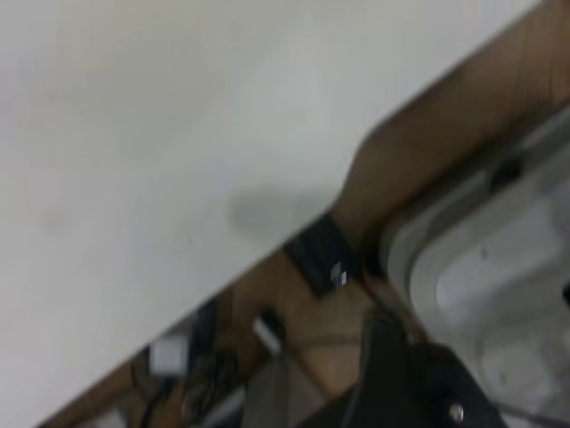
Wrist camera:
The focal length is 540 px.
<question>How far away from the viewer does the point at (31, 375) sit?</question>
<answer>0.38m</answer>
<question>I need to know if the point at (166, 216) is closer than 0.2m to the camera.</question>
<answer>no</answer>
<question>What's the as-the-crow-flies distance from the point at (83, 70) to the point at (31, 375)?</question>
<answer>0.21m</answer>
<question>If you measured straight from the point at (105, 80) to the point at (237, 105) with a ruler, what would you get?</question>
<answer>0.09m</answer>
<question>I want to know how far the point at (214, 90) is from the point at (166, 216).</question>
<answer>0.09m</answer>
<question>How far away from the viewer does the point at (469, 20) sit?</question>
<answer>0.36m</answer>
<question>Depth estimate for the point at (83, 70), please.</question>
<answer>0.36m</answer>
